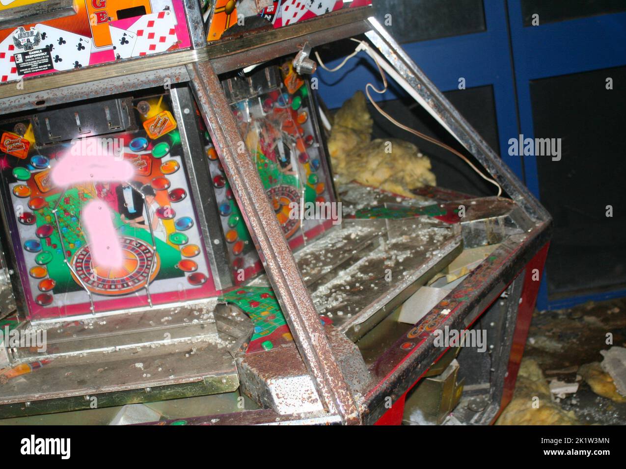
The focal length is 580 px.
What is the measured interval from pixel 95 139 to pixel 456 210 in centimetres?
128

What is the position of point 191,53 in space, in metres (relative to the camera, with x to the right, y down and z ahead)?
(-0.29, -0.43, 1.38)

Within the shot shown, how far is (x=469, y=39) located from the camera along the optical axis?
2747mm

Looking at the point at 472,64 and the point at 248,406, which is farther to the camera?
the point at 472,64

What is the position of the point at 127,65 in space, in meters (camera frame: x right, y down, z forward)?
(-0.44, -0.41, 1.39)

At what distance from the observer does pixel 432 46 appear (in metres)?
2.79

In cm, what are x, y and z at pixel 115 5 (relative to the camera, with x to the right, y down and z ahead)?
(-47, -55, 137)

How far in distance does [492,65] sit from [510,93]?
0.17 m

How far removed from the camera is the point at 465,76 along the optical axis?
281 centimetres

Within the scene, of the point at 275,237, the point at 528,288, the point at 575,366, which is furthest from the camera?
the point at 575,366

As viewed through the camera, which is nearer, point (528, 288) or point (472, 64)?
point (528, 288)

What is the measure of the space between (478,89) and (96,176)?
1933mm

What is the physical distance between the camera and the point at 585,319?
300cm

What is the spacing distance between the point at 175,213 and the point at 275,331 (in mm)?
488

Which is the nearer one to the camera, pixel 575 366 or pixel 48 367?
pixel 48 367

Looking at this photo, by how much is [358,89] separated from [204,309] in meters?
1.64

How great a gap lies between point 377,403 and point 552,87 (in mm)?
2131

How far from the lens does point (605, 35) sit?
2.65 metres

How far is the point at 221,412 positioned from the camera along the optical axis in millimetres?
1562

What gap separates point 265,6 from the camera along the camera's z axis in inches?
64.3

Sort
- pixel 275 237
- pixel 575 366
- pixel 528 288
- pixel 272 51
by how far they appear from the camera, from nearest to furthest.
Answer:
1. pixel 275 237
2. pixel 272 51
3. pixel 528 288
4. pixel 575 366

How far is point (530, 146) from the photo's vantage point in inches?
113

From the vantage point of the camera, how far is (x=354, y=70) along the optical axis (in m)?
2.91
